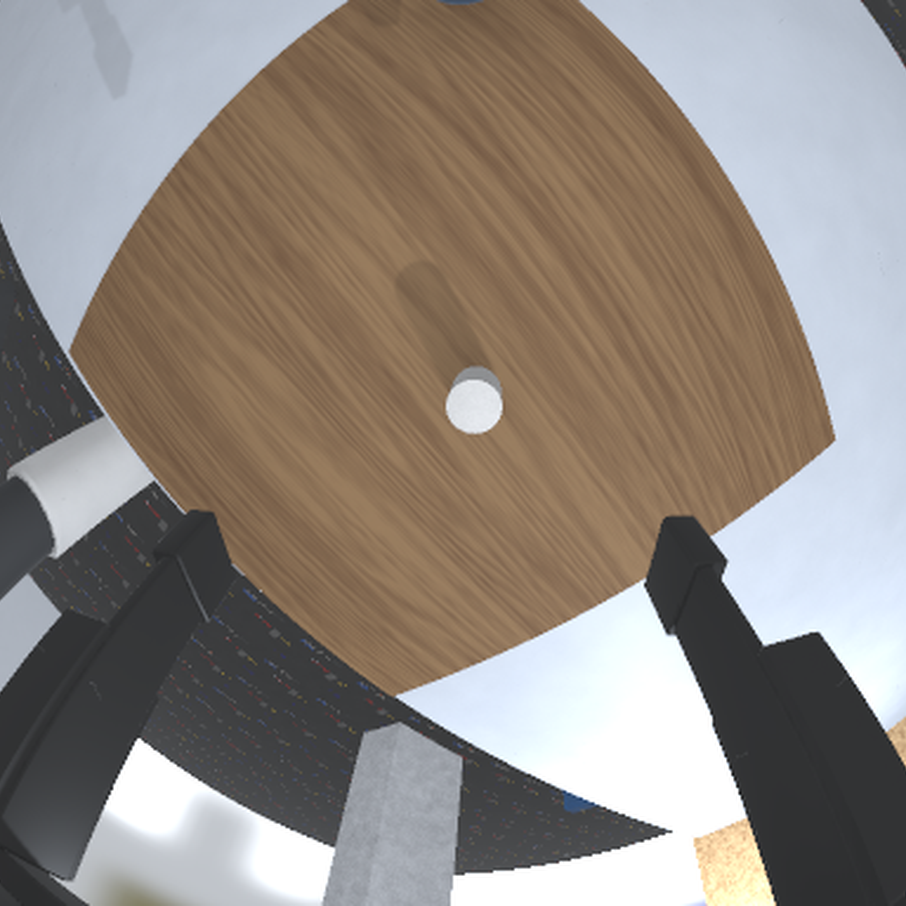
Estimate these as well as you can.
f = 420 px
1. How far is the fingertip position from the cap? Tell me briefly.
The cap is 7.6cm away.
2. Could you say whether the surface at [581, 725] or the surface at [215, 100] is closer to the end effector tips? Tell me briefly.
That's the surface at [215, 100].
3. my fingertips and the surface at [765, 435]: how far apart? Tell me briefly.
18.5cm away.
